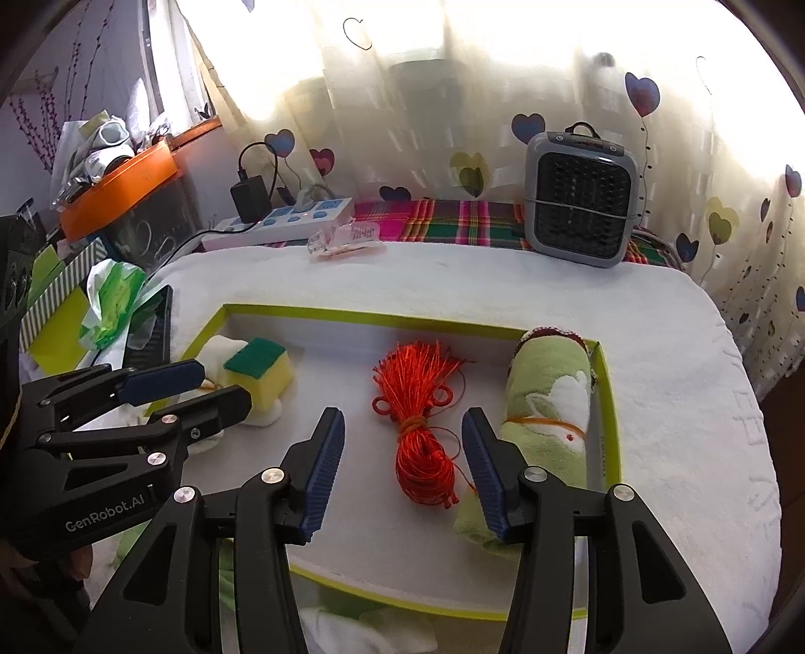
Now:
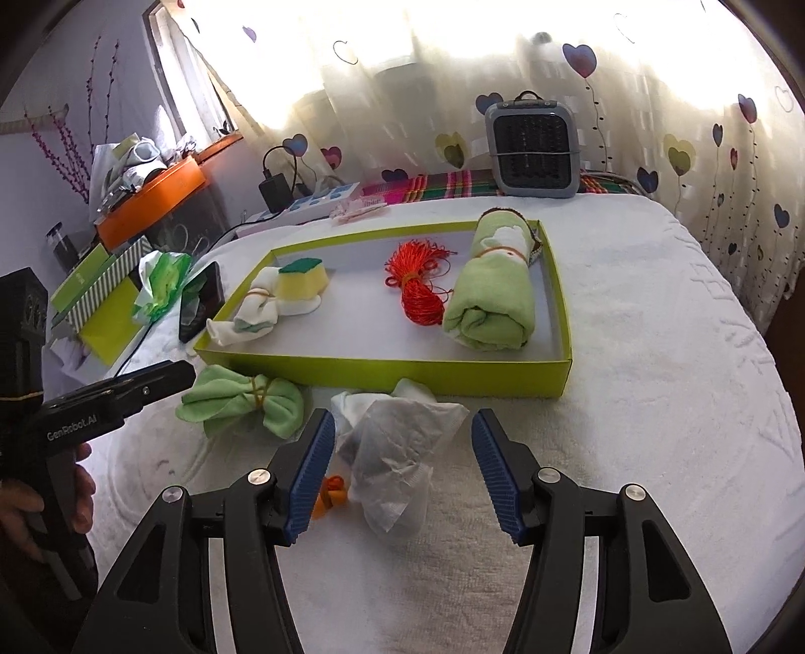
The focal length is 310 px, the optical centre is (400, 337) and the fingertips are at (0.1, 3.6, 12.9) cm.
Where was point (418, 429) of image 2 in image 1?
out of view
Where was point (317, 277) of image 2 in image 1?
[278, 376]
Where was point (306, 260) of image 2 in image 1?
[265, 346]
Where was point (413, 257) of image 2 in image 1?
[417, 383]
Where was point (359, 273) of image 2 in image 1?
[336, 363]
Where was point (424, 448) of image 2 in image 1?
out of view
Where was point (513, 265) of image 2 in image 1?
[572, 458]
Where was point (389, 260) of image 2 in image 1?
[380, 366]
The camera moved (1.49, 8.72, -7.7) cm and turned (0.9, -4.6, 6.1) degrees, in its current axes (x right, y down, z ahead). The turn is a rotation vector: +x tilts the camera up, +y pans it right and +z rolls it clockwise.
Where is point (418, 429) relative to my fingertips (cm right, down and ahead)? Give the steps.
In image 1: out of view, so can't triangulate
Depth: about 11.6 cm
Right of the camera: about 0.7 cm
Down from the camera: about 3.6 cm
From the fingertips = (right, down, depth) - fingertips = (0.7, 3.6, 11.6) - (0.1, 3.6, 12.9) = (0.6, 0.0, -1.3) cm
Between the fingers? yes
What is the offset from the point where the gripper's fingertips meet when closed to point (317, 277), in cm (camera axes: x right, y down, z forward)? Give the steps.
In image 1: (278, 376)
Lens distortion: small
Corrected for the turn = (278, 376) rotated by (-0.9, 4.6, -6.1) degrees = (311, 391)
Shift in y = 391 - 277 = 114 px
Pixels from centre = 391 - 337 = 54 px
Depth = (focal length * move down - pixels from centre * move ahead) / shift = (310 * 8.72 - 54 * (-7.7)) / 114 = (2703.2 - (-415.8)) / 114 = 3119 / 114 = 27.4 cm
Right of the camera: about -7.6 cm
Down from the camera: about -5.5 cm
From the fingertips = (right, down, depth) - fingertips = (-7.6, -5.5, 27.4) - (0.1, 3.6, 12.9) = (-7.7, -9.1, 14.5) cm
Between the fingers? no
